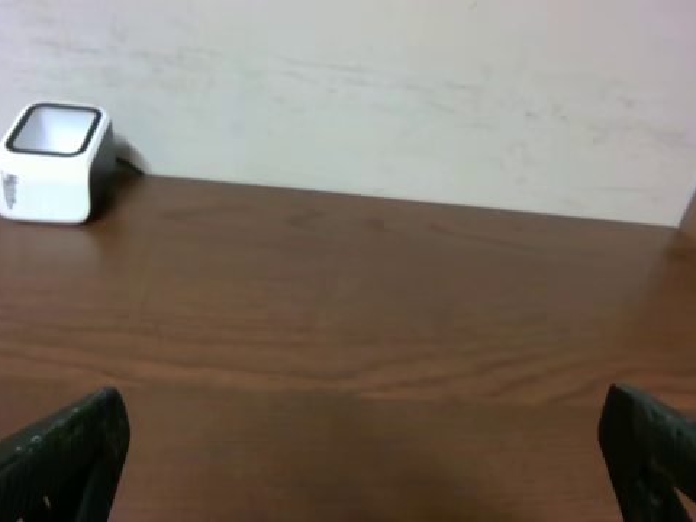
range to point 161,213 ... 0.51 m
closer to viewer point 54,234 vs point 453,64 ... point 54,234
distance point 5,487 to point 161,213 ... 0.48 m
closest to lens, point 5,487 or point 184,195 ... point 5,487
point 532,109 camera depth ... 0.58 m
point 253,247 observed depth ... 0.47 m
dist point 54,234 to point 453,64 ... 0.46 m
